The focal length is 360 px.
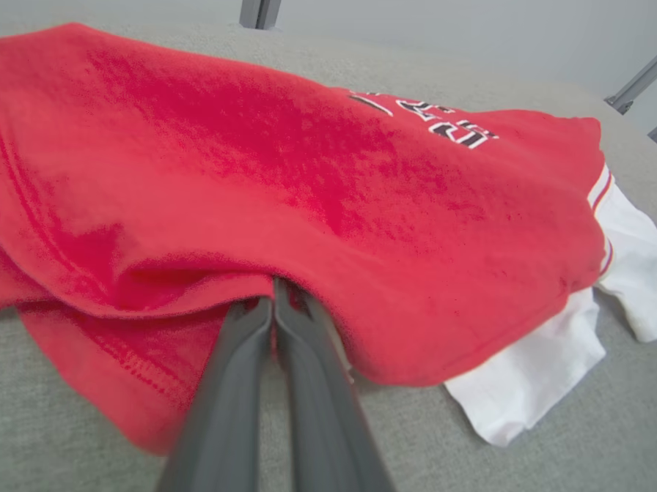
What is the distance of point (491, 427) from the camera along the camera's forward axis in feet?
0.501

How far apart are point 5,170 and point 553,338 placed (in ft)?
0.801

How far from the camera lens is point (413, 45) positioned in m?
0.697

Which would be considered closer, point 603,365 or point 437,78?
point 603,365

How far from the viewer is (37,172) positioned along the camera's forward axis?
4.83 inches

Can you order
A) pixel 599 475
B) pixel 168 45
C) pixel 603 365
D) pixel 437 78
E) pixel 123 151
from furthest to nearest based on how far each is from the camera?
1. pixel 437 78
2. pixel 168 45
3. pixel 603 365
4. pixel 599 475
5. pixel 123 151

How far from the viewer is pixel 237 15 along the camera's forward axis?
1.758ft

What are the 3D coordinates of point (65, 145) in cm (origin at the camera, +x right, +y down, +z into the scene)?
(-10.6, -4.1, 13.1)

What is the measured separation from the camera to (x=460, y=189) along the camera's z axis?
0.560 ft

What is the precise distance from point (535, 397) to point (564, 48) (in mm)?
923

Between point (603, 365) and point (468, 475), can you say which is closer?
point (468, 475)

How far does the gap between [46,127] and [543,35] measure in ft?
3.056

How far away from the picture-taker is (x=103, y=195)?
0.121 metres

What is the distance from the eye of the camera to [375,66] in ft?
1.084

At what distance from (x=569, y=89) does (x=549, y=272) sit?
0.461 metres

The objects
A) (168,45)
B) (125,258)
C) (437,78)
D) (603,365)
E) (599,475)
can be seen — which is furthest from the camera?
(437,78)

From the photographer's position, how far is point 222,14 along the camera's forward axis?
1.727ft

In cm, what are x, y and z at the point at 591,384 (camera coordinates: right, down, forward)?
(13.2, 7.0, 19.4)

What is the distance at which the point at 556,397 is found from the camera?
0.536 feet

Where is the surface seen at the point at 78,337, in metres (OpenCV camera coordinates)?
(-0.085, 0.032, 0.112)

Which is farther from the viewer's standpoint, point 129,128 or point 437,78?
point 437,78

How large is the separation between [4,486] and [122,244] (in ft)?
0.253

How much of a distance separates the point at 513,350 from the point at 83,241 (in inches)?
7.28
